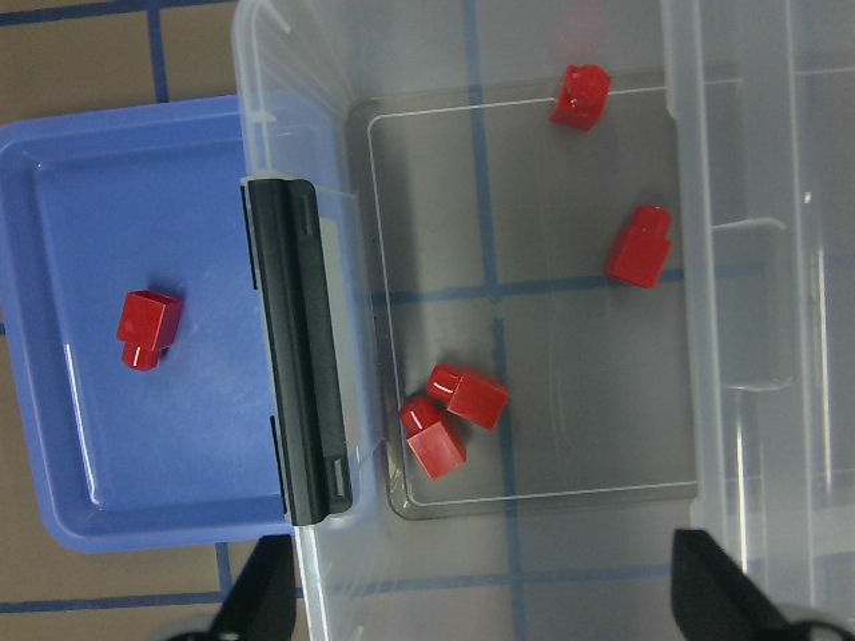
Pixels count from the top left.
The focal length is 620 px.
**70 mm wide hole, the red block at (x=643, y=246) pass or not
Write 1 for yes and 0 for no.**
1

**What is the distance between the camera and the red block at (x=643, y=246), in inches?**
Looks like 16.9 in.

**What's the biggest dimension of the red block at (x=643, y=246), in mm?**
Roughly 58 mm.

